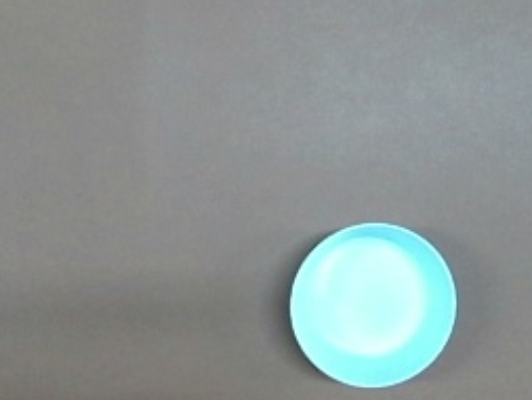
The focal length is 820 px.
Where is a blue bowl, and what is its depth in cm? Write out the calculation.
Pixel: (373, 295)
Opposite edges: (291, 305), (455, 305)
Span in pixels = 455 − 291 = 164 px
Physical span ≈ 12.0 cm
Distance = focal length × physical span / span in pixels = 820 × 12.0 / 164 = 60.0 cm
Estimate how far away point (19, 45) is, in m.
0.596
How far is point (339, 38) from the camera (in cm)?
59.4
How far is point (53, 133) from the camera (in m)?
0.607
